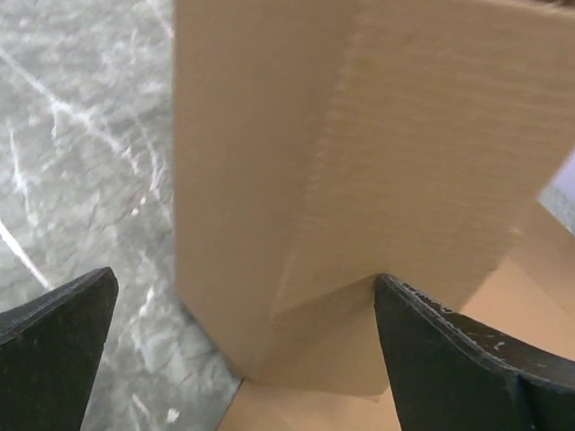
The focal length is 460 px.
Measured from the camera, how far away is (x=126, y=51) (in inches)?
14.06

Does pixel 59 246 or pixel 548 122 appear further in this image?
pixel 59 246

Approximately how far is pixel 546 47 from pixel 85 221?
0.233 meters

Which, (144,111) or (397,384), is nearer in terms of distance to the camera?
(397,384)

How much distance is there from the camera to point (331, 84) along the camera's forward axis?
0.108 m

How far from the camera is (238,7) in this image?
4.70 inches

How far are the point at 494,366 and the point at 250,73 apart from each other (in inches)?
3.65

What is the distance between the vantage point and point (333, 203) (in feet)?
0.433

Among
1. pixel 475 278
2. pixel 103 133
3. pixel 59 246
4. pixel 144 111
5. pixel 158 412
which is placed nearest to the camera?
pixel 475 278

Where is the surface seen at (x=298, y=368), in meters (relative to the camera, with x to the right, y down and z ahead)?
(0.005, 0.072, 0.212)

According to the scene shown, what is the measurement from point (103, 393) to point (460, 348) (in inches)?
6.98

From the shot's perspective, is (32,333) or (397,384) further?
(397,384)

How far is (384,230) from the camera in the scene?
13.8 centimetres

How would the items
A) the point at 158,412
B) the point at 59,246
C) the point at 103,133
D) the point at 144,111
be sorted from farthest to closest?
the point at 144,111, the point at 103,133, the point at 59,246, the point at 158,412

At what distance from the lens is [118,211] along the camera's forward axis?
0.267m

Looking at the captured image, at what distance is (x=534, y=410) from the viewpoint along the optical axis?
0.064m

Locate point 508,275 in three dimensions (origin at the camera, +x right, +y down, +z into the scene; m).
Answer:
(0.192, 0.053, 0.407)

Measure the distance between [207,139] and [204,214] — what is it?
3.8 centimetres

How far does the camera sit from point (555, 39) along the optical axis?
0.313 feet

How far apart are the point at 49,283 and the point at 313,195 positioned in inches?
6.41

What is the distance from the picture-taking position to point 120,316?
0.759 feet

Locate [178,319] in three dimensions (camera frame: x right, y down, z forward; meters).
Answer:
(-0.060, 0.057, 0.246)

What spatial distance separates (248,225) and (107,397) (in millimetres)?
117
